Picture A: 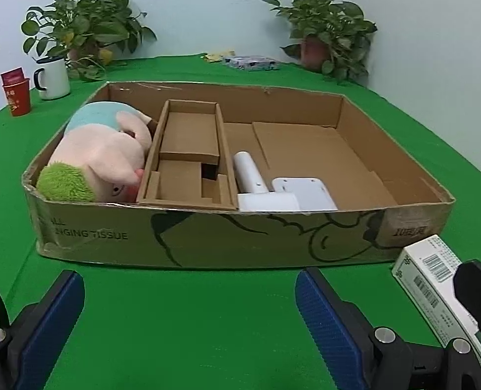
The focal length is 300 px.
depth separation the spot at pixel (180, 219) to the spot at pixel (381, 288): 49 millimeters
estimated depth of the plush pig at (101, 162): 263 millimeters
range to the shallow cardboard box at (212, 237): 267 millimeters
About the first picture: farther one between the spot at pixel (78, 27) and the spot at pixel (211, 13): The spot at pixel (211, 13)
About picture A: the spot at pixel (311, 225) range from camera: 275 millimeters
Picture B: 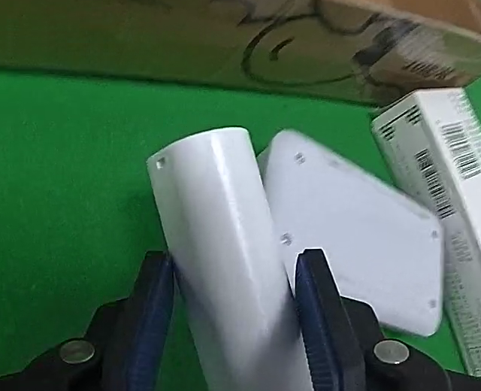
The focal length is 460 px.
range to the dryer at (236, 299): 114 millimeters
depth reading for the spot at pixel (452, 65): 261 millimeters
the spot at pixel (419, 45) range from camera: 224 millimeters
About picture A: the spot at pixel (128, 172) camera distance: 274 millimeters
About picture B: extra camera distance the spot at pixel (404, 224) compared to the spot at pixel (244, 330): 112 millimeters
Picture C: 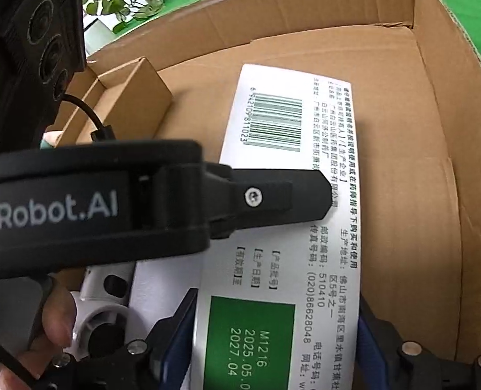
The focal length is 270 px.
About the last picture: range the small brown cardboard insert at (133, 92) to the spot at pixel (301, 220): 169 millimeters
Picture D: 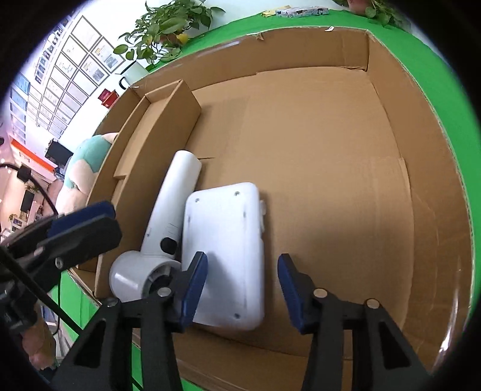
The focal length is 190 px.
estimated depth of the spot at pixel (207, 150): 183 millimeters
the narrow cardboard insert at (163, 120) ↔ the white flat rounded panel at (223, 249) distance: 136 millimeters
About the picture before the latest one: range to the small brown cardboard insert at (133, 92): 192 millimeters
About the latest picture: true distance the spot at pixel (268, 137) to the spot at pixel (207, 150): 66 millimeters
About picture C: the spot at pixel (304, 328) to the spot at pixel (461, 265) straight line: 80 millimeters
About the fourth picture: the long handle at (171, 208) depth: 140 millimeters
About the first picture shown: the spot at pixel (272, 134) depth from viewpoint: 571 millimeters
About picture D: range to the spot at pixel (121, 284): 106 millimeters
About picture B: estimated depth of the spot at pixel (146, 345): 86 millimeters
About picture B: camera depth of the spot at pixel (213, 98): 223 millimeters
